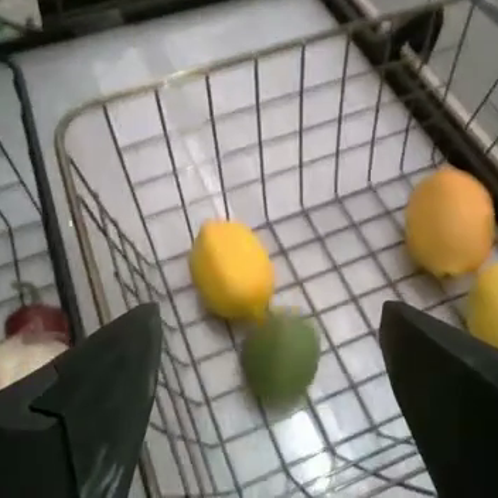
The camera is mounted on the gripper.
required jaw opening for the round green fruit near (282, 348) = 4 cm
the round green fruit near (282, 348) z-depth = 25 cm
